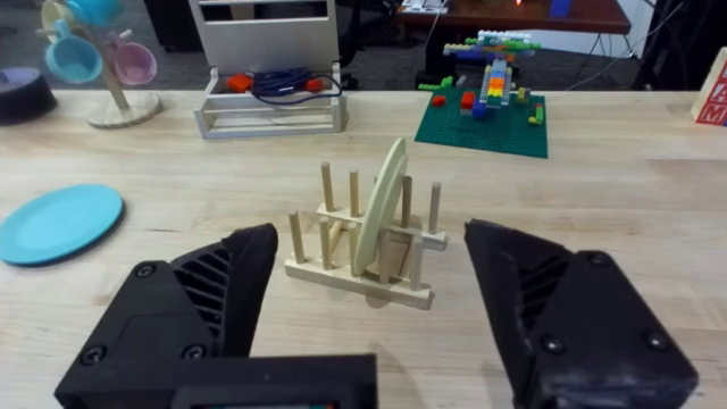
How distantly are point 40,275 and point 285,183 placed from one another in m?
0.24

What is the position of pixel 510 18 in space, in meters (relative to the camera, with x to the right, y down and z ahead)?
(0.420, -0.532, 1.227)

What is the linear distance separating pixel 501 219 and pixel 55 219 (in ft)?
1.49

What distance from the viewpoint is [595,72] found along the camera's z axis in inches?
92.47

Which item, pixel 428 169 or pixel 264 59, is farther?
pixel 264 59

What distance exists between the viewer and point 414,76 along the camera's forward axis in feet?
7.70

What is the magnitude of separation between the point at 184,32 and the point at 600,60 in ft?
8.63

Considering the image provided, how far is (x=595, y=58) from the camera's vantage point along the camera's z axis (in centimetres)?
250.3

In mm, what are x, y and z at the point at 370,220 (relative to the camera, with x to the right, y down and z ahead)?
(2, 15, 280)

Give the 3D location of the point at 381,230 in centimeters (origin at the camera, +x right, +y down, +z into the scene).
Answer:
(0.9, 2.3, 29.8)

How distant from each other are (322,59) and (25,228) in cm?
39.8

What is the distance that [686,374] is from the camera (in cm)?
9.8

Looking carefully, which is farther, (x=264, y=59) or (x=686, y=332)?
(x=264, y=59)

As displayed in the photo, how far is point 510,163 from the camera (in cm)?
48.8

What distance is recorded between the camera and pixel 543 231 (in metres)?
0.40

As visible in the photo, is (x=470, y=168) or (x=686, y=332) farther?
(x=470, y=168)

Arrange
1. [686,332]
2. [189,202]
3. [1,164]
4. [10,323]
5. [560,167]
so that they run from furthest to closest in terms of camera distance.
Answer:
1. [1,164]
2. [560,167]
3. [189,202]
4. [10,323]
5. [686,332]

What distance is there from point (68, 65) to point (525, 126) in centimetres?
58.4

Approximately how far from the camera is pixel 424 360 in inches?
11.89

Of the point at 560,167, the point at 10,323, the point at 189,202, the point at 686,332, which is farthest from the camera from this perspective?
the point at 560,167

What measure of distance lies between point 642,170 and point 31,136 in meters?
0.78

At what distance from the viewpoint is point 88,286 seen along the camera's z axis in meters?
0.36

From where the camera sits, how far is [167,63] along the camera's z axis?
2.67m
